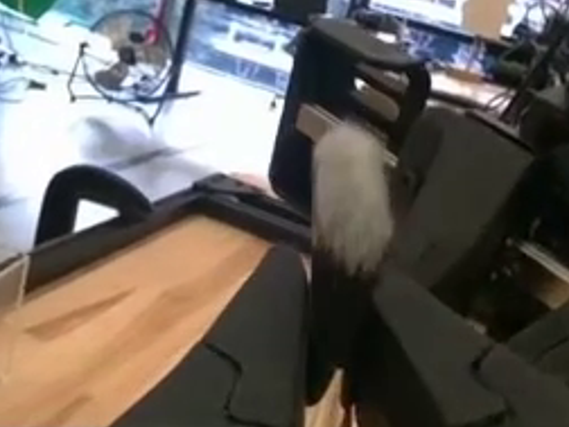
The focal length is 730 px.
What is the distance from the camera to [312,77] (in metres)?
0.191

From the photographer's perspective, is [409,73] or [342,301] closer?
[342,301]

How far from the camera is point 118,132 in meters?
3.807

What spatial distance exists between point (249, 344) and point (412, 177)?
0.332 feet

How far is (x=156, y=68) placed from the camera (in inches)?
169.44

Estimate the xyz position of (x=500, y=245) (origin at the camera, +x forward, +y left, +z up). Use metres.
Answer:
(0.163, -0.047, -0.007)

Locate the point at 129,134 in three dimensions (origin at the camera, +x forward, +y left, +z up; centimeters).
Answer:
(381.1, 81.5, 42.0)

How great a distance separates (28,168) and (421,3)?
2315 millimetres

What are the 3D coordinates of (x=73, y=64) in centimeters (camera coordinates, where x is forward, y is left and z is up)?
(432.3, 127.5, 90.2)

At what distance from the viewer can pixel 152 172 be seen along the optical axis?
3368mm

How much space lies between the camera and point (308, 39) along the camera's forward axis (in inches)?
7.38

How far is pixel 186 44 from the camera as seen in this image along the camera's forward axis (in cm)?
435.0

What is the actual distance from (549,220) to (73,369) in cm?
34.6

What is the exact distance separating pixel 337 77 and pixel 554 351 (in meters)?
0.085

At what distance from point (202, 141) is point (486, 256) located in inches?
152.49

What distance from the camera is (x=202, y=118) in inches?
166.58

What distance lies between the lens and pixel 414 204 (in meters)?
0.165

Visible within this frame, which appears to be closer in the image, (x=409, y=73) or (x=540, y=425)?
(x=540, y=425)

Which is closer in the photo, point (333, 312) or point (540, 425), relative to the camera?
point (540, 425)

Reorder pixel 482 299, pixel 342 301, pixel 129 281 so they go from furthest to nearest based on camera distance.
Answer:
pixel 129 281
pixel 482 299
pixel 342 301

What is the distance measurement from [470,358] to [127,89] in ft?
14.421

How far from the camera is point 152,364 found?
473mm

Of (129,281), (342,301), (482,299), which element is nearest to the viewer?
(342,301)
